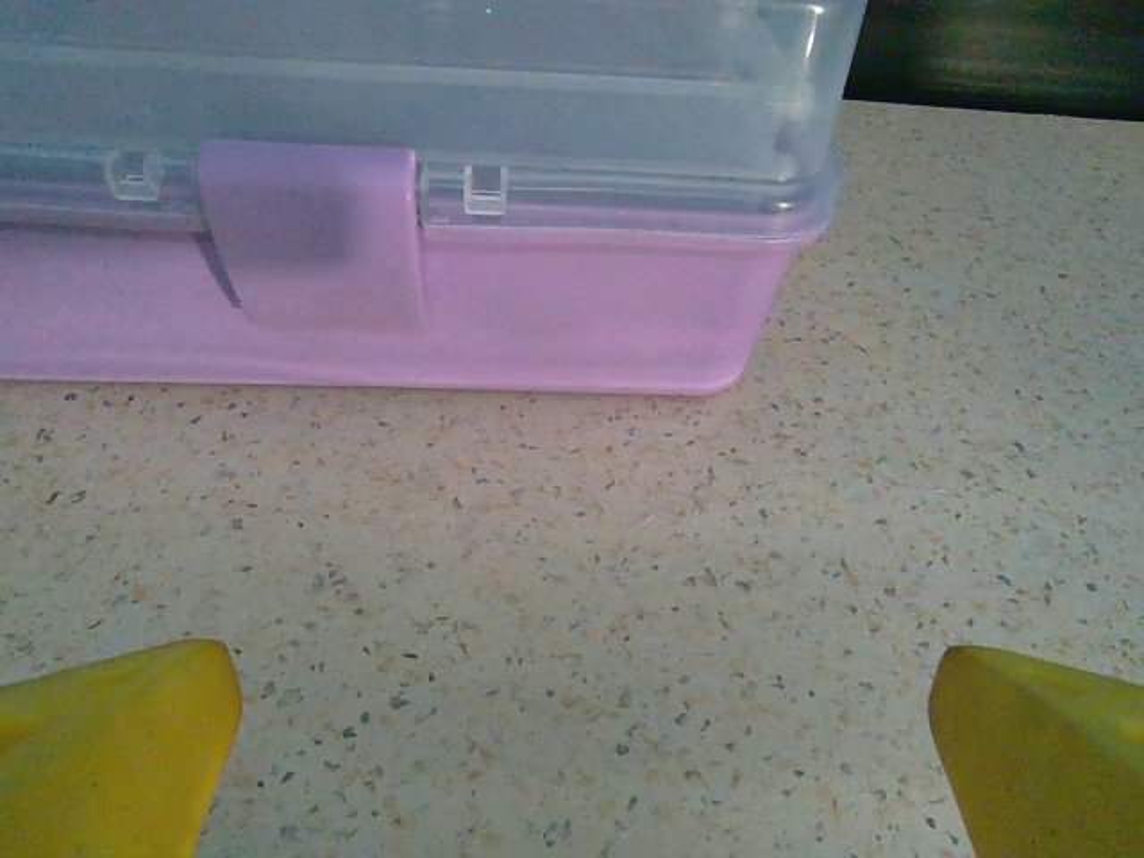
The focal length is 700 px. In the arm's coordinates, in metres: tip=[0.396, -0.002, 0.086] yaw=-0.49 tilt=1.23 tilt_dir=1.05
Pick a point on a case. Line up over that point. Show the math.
Case: at (538, 195)
Spot straight below the gripper: (548, 825)
Gap right in the image ≈ -0.012 m
Gap up in the image ≈ 0.115 m
Image right, in the arm's axes = (cos(yaw), sin(yaw)) = (cos(-0.49), sin(-0.49)) = (0.882, -0.471)
Image up, in the arm's axes = (-sin(yaw), cos(yaw)) = (0.471, 0.882)
Move = gap right × image right + gap up × image up = -0.012 × (0.882, -0.471) + 0.115 × (0.471, 0.882) = (0.044, 0.107) m
Target = tip + move = (0.396, -0.002) + (0.044, 0.107) = (0.440, 0.105) m
Distance to move = √(0.044² + 0.107²) = 0.116 m
Already lined up (within 0.02 m)? 0.116 ≥ 0.02, so no
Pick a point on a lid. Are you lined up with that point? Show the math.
Lid: at (685, 108)
Spot straight below the gripper: (548, 825)
Gap right in the image ≈ 0.021 m
Gap up in the image ≈ 0.130 m
Image right, in the arm's axes = (cos(yaw), sin(yaw)) = (cos(-0.49), sin(-0.49)) = (0.882, -0.471)
Image up, in the arm's axes = (-sin(yaw), cos(yaw)) = (0.471, 0.882)
Move = gap right × image right + gap up × image up = 0.021 × (0.882, -0.471) + 0.130 × (0.471, 0.882) = (0.080, 0.105) m
Target = tip + move = (0.396, -0.002) + (0.080, 0.105) = (0.476, 0.103) m
Distance to move = √(0.080² + 0.105²) = 0.132 m
Lined up (within 0.02 m)? 0.132 ≥ 0.02, so no
